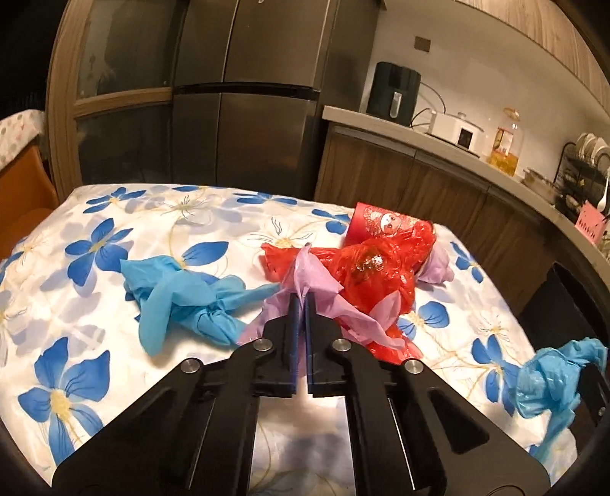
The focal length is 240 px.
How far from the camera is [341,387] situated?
6.6cm

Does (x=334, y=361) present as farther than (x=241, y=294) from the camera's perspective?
No

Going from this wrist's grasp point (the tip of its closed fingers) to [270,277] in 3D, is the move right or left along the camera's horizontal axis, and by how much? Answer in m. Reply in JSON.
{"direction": "left", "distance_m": 0.027}

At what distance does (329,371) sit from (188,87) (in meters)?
1.09

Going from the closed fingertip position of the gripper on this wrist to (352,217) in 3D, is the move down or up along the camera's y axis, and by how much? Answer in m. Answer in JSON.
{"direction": "up", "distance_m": 0.060}

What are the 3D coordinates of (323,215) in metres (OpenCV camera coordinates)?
(0.030, -0.038, 0.318)

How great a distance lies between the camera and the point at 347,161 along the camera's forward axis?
2.525 feet

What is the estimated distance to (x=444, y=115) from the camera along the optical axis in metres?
0.73

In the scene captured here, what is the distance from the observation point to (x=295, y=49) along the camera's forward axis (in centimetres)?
52.3

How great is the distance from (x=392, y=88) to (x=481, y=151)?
49.2 cm

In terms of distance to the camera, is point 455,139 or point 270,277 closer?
point 270,277

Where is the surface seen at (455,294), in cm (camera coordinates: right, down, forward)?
(19.5, 6.5, 24.3)

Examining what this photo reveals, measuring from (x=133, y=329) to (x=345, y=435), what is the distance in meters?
0.16

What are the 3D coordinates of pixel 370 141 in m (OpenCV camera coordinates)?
(0.227, -0.339, 0.704)

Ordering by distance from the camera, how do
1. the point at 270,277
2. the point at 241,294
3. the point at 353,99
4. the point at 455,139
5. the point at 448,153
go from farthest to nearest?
the point at 353,99
the point at 455,139
the point at 448,153
the point at 270,277
the point at 241,294

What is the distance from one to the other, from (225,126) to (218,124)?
0.04 meters

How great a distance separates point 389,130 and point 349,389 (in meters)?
0.76

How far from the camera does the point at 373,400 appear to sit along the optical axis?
0.05 m

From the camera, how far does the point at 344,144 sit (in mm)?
746

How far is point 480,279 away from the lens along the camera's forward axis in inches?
11.17

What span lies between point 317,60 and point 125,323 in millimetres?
738

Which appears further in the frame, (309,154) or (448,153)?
(309,154)

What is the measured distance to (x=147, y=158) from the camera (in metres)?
0.91

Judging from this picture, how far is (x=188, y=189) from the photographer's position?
12.89 inches

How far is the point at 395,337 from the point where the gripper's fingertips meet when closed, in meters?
0.07

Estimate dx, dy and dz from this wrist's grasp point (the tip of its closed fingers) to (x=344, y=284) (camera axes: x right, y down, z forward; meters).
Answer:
(0.027, -0.008, 0.016)

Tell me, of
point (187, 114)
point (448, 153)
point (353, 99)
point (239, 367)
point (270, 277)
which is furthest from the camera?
point (353, 99)
